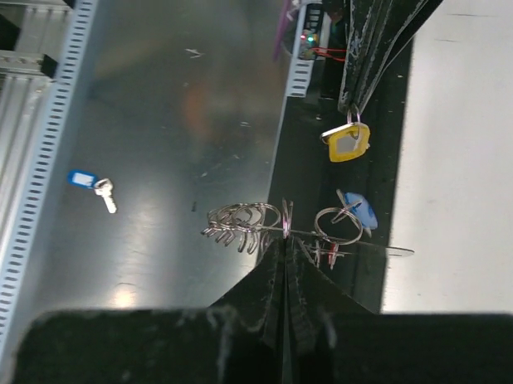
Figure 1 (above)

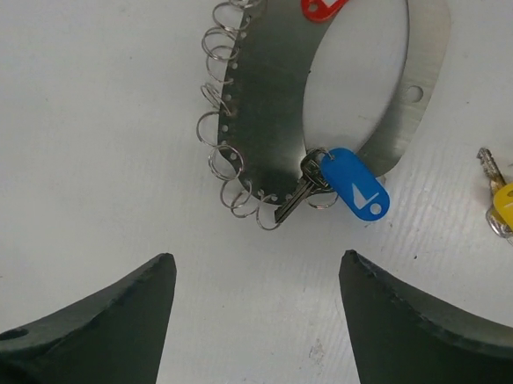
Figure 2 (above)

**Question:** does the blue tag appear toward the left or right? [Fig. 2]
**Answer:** Right.

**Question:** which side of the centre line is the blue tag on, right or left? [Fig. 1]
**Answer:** Left.

